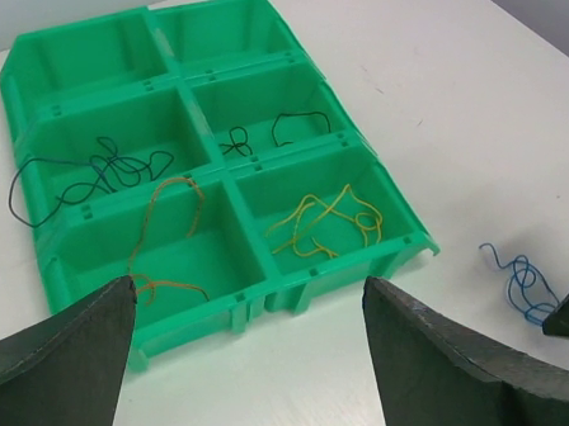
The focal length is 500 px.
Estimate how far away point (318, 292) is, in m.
0.454
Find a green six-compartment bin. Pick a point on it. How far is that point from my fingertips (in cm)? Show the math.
Where the fingertips would meet: pixel (247, 288), depth ≈ 14.9 cm
Green six-compartment bin: pixel (34, 76), depth ≈ 54.6 cm
Forward = object depth − fingertip depth = 54.6 − 14.9 = 39.7 cm
Right of the fingertips ≈ -24.0 cm
Down from the fingertips ≈ -18.8 cm
Total distance = √(forward² + right² + down²) = √(39.7² + (-24.0)² + (-18.8)²) = 50.1 cm
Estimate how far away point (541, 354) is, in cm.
45.5
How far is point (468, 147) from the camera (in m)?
0.585
